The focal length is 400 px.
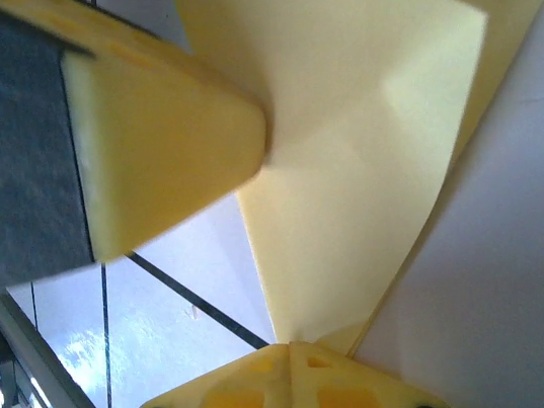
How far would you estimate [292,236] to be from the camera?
87 millimetres

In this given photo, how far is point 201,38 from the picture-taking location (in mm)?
98

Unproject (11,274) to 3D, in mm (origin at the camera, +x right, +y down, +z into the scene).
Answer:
(-44, 12, 68)

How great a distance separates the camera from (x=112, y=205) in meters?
0.06

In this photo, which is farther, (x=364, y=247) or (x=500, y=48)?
(x=364, y=247)

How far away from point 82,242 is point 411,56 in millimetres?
61

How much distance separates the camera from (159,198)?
0.07m

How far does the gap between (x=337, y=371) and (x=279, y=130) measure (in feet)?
0.16

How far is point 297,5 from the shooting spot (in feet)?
0.25

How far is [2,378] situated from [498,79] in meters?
0.38

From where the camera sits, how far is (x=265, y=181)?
90 millimetres

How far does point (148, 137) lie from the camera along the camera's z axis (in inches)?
2.52

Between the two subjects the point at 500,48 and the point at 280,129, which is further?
the point at 280,129

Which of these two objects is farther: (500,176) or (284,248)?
(284,248)

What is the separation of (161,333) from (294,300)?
6.8cm

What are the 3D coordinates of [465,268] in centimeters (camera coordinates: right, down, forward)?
(3.1, 1.0, 6.3)

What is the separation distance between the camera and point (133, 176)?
6.4 cm

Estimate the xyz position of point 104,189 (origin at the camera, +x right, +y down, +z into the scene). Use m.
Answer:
(-0.026, -0.002, 0.062)

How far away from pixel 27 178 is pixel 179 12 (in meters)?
0.06

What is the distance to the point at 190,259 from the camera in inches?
4.62

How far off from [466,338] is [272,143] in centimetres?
5.3
